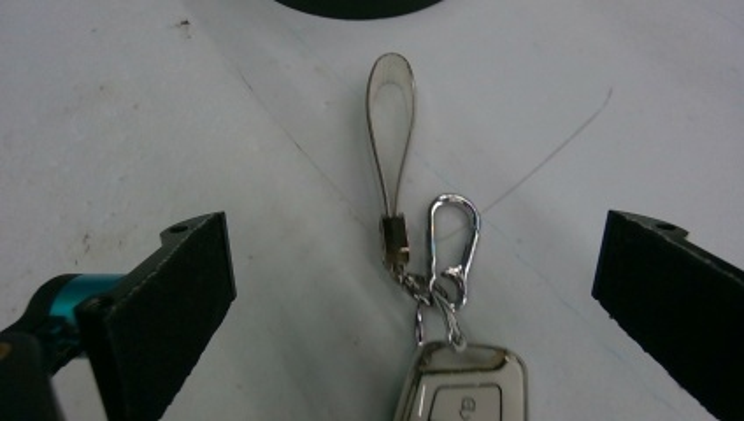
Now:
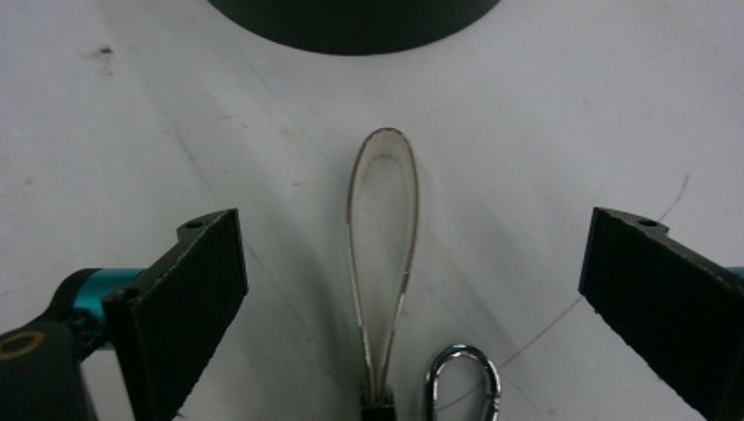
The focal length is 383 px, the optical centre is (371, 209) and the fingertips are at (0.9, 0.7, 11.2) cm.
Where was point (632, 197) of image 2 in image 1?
[569, 104]
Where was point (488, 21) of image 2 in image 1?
out of view
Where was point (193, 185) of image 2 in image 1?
[253, 105]
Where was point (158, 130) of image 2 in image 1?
[226, 71]
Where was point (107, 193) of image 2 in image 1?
[191, 112]
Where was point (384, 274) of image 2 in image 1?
[393, 156]
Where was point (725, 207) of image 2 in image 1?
[639, 109]
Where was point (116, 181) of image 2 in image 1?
[197, 104]
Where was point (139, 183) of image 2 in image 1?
[214, 105]
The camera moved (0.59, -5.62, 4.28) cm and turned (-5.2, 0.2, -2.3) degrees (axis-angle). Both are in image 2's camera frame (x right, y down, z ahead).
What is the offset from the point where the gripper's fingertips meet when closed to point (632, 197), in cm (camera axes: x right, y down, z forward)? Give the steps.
Same point in image 1: (569, 104)
Lens distortion: small
Corrected for the turn = (569, 104) rotated by (5.2, -0.2, 2.3) degrees = (578, 74)
Shift in y = 74 - 197 = -123 px
Pixels from centre = 74 - 209 = -135 px
Depth = (focal length * move down - pixels from centre * move ahead) / shift = (383 * (-5.62) - (-135) * 4.28) / (-123) = (-2152.46 - (-577.8)) / (-123) = -1574.66 / (-123) = 12.8 cm
Right of the camera = (x - centre x) * depth / focal length = (632 - 371) * 12.8 / 383 = 8.7 cm
Down from the camera = (y - centre y) * depth / focal length = (197 - 209) * 12.8 / 383 = -0.4 cm
From the fingertips = (right, down, depth) - fingertips = (8.7, -0.4, 12.8) - (0.9, 0.7, 11.2) = (7.8, -1.1, 1.6) cm
Would closing now pinch that exact spot? no
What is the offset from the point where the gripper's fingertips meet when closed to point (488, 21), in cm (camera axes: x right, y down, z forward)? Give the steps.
Same point in image 1: out of view, so can't triangulate
Depth by eye ~ 14.5 cm
Right of the camera = (x - centre x) * depth / focal length = (488 - 371) * 14.5 / 383 = 4.4 cm
Down from the camera = (y - centre y) * depth / focal length = (21 - 209) * 14.5 / 383 = -7.1 cm
From the fingertips = (right, down, depth) - fingertips = (4.4, -7.1, 14.5) - (0.9, 0.7, 11.2) = (3.5, -7.8, 3.3) cm
Would closing now pinch that exact spot? no
